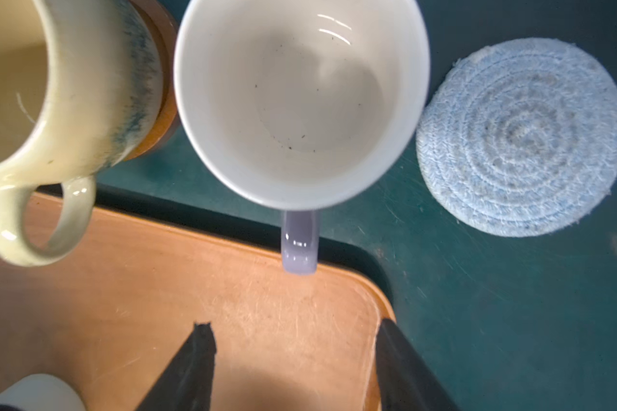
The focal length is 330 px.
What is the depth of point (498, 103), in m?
0.19
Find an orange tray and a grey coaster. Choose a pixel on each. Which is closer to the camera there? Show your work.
Orange tray: at (93, 318), depth ≈ 23.1 cm
Grey coaster: at (522, 129), depth ≈ 18.6 cm
Depths: 18.6 < 23.1
Answer: grey coaster
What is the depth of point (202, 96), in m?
0.12
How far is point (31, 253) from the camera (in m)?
0.15
